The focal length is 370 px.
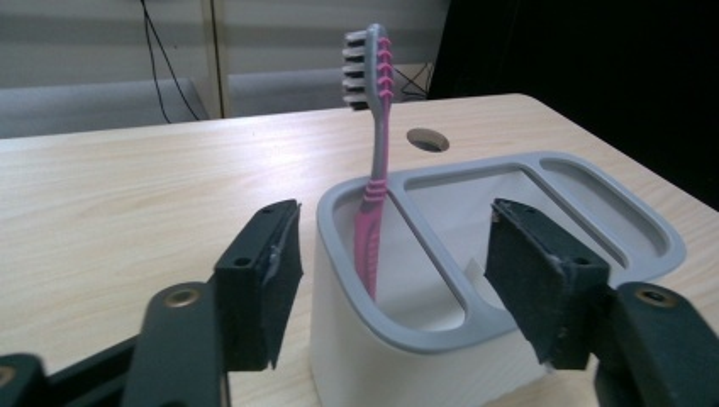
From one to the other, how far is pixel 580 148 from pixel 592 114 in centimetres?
79.7

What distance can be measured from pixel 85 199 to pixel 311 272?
17.7 centimetres

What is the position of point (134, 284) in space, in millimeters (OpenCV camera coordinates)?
(-138, 49, 224)

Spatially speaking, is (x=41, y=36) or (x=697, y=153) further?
(x=41, y=36)

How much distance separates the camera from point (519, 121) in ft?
1.59

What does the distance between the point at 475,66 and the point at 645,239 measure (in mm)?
1367

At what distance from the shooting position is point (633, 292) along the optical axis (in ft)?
0.22

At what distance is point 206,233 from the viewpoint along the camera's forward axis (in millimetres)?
263

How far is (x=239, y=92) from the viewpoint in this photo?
5.189 ft

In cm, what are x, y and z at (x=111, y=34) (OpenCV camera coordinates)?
(-74.1, -50.4, 108.8)

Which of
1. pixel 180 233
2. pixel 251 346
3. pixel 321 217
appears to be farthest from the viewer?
pixel 180 233

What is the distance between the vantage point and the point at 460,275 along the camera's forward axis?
0.11 metres

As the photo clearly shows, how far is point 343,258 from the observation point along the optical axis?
0.12 m

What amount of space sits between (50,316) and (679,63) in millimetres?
1243

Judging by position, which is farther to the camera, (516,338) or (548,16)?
(548,16)

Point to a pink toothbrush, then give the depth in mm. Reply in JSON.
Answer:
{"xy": [375, 182], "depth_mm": 143}

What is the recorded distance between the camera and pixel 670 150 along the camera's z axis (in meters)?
0.95

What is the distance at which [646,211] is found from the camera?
6.55 inches
